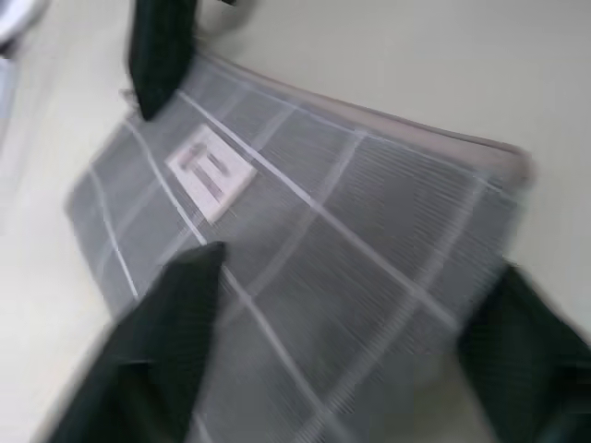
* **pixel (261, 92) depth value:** 14.6cm
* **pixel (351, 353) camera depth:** 7.7cm
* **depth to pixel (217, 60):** 18.1cm
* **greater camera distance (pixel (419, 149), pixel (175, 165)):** Pixel (175, 165)
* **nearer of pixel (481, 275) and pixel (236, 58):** Pixel (481, 275)
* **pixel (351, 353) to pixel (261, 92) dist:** 10.9cm
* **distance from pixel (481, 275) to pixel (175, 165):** 12.9cm
